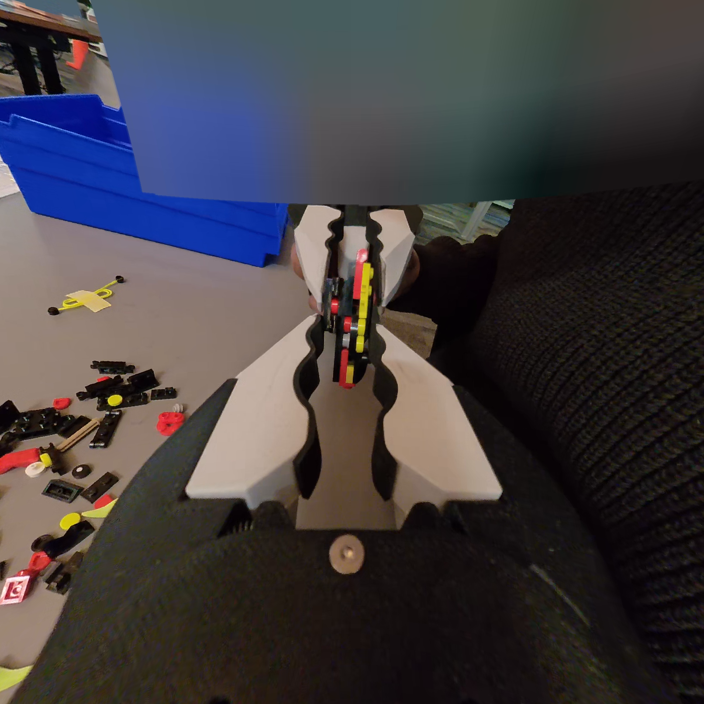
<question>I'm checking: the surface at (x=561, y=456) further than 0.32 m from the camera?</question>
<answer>no</answer>
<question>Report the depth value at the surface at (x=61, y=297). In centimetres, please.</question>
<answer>27.0 cm</answer>
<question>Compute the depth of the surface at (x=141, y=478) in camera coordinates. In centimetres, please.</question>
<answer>6.6 cm</answer>
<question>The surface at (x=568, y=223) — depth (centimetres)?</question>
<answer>17.4 cm</answer>
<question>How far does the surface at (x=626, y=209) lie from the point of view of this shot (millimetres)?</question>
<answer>144 mm</answer>
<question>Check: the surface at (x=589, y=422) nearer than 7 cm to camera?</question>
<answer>no</answer>
